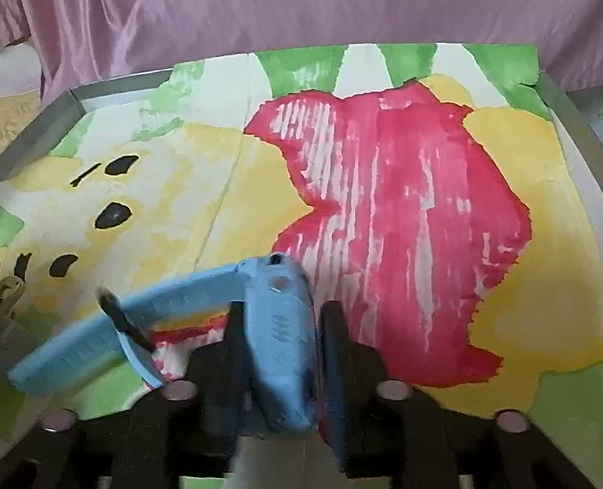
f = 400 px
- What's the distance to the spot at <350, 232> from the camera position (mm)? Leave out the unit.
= 175
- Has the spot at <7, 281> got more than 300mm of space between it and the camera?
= No
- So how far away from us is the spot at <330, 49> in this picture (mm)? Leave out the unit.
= 224
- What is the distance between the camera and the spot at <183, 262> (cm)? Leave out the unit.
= 17.4
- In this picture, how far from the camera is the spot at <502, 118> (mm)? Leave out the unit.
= 195
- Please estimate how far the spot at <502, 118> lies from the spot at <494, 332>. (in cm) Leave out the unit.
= 12.6
